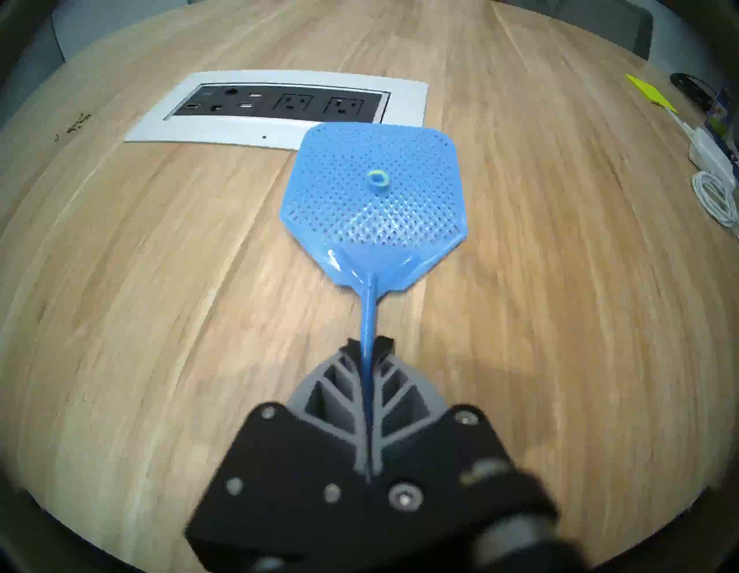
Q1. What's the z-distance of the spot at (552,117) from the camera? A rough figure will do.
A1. 219 millimetres

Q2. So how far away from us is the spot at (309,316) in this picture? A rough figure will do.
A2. 130 millimetres

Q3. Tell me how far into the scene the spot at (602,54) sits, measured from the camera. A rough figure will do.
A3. 358 millimetres

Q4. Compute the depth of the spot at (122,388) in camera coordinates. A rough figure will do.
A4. 111 millimetres

